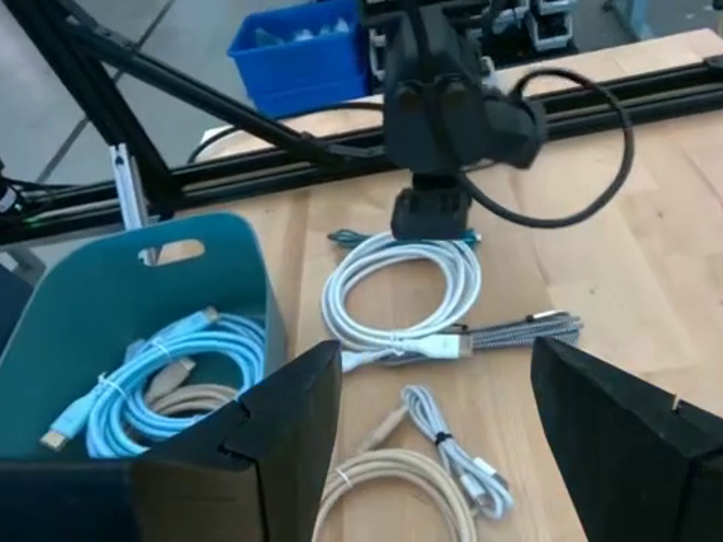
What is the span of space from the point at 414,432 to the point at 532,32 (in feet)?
6.64

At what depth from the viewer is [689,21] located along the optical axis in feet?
6.73

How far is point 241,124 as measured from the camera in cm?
55.8

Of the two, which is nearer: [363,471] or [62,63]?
[363,471]

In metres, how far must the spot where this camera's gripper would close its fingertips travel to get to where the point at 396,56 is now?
0.22

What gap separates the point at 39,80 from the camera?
3.24m

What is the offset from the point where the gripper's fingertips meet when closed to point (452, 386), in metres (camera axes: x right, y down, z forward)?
(0.057, 0.074, 0.283)

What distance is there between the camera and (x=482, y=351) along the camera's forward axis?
1.328 feet

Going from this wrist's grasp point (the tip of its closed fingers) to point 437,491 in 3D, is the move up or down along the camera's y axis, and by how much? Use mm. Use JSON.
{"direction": "down", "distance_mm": 133}

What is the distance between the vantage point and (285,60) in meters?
2.01

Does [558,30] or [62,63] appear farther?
[558,30]

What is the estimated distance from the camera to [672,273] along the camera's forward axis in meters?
0.41

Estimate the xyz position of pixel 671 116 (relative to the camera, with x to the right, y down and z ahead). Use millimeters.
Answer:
(357, -178, 540)

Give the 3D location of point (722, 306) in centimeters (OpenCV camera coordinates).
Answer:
(29.4, 2.9, 37.8)

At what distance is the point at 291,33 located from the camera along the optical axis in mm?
2317

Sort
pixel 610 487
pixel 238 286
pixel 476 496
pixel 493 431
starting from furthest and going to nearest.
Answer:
pixel 238 286
pixel 493 431
pixel 476 496
pixel 610 487

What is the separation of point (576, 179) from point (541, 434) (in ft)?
0.95

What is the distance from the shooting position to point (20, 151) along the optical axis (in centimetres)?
265.8

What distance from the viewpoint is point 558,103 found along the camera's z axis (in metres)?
0.58

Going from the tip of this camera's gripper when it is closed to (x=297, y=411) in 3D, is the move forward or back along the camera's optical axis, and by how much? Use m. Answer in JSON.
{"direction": "back", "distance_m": 0.036}

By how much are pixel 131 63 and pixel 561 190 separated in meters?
0.46

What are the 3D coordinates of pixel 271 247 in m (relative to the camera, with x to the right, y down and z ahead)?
(-0.099, -0.026, 0.553)

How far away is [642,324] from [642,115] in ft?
0.95

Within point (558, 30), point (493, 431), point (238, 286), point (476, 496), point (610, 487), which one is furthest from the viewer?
point (558, 30)

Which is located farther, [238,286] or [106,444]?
[238,286]

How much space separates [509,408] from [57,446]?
0.34 m

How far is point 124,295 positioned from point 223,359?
0.11m
